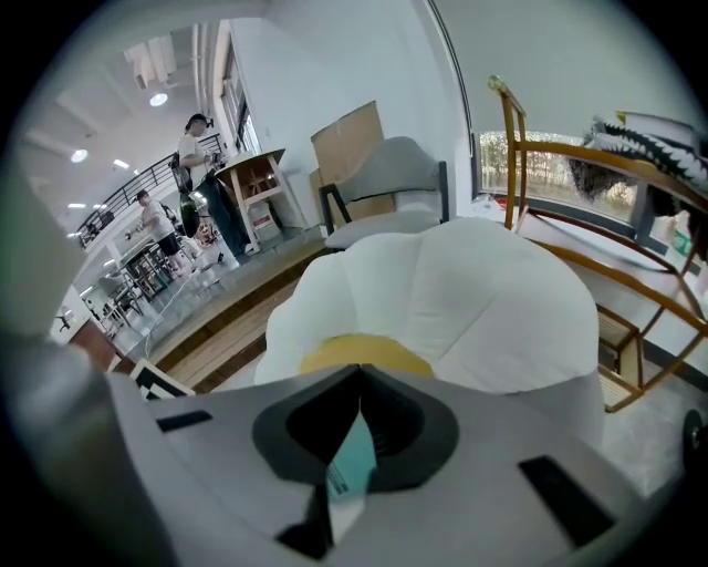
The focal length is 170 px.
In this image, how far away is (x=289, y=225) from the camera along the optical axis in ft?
6.599

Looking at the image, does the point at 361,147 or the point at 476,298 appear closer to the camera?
the point at 476,298

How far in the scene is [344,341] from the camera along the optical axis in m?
0.511

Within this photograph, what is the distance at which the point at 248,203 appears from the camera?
45.84 inches

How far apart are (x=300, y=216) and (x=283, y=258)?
1.505ft

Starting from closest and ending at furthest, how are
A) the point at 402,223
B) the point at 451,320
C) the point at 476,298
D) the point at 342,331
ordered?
the point at 476,298 < the point at 451,320 < the point at 342,331 < the point at 402,223

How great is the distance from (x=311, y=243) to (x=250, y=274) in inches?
23.57

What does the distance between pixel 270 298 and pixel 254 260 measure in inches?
17.66

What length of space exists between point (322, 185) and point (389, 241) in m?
1.153

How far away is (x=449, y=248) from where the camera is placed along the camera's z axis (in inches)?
13.93

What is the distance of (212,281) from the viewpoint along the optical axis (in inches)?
45.45

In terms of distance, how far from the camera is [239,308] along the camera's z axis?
0.993m

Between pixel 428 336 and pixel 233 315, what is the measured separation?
3.911 feet

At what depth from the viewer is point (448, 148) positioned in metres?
0.523

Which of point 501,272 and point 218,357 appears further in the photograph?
point 218,357

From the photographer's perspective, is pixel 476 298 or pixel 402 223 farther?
pixel 402 223

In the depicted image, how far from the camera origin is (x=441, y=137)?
51.1 centimetres

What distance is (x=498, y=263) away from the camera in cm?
27.9

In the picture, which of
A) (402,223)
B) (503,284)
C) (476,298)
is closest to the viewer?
(503,284)

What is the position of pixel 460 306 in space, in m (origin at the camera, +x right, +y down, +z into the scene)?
(0.226, 0.050, 0.335)

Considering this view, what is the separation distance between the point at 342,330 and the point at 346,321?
1.29 inches

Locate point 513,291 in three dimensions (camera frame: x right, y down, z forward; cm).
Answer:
(29.7, 1.5, 25.1)

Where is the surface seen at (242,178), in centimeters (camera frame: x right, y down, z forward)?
(-126.3, -114.1, 141.5)
